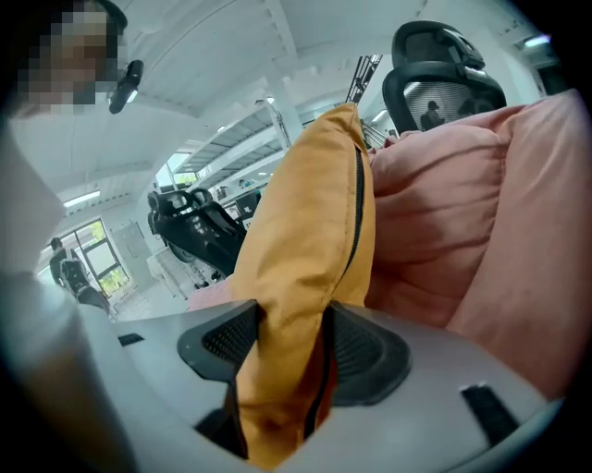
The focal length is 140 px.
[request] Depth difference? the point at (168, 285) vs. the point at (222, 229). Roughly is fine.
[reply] 75 centimetres
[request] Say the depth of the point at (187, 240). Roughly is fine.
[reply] 64 centimetres
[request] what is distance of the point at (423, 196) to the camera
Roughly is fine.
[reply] 14 centimetres
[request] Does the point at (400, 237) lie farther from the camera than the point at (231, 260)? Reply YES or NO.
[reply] NO
